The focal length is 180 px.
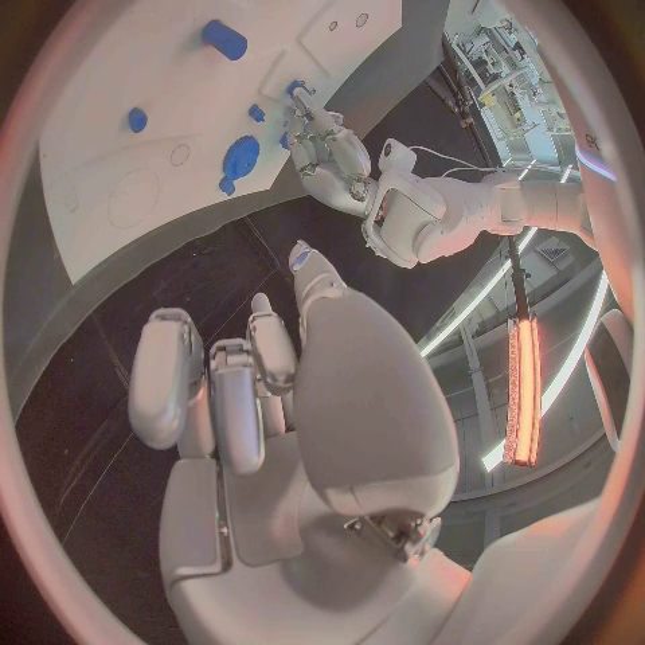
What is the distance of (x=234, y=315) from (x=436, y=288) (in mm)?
1243

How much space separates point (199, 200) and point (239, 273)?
688 millimetres

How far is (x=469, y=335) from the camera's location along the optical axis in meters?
2.070

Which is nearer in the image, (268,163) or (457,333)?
(268,163)

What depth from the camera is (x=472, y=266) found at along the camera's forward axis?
1016 millimetres

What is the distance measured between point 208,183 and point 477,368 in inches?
114.66

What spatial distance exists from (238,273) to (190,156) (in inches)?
30.18

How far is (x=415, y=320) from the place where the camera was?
1174mm

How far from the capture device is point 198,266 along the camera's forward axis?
2.387 feet

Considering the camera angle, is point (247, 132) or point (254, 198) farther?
point (254, 198)

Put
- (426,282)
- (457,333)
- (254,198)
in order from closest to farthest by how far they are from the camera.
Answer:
(254,198)
(426,282)
(457,333)

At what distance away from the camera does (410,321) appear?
118.0 cm

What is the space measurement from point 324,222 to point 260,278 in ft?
1.418

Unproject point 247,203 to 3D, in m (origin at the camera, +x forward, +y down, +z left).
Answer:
(0.361, -0.215, 0.155)

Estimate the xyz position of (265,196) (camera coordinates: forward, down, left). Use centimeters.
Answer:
(40.2, -25.0, 12.7)

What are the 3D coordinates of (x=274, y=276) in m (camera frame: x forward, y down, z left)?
(1.039, -0.218, 0.245)

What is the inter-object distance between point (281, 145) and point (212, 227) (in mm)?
185

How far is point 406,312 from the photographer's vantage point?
1.154 m

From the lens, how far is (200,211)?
24.5 centimetres

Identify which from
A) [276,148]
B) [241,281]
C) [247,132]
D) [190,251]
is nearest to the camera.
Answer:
[247,132]

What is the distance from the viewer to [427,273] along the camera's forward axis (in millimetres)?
1048

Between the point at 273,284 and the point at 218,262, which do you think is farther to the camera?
the point at 273,284

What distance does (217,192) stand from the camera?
24.4 centimetres
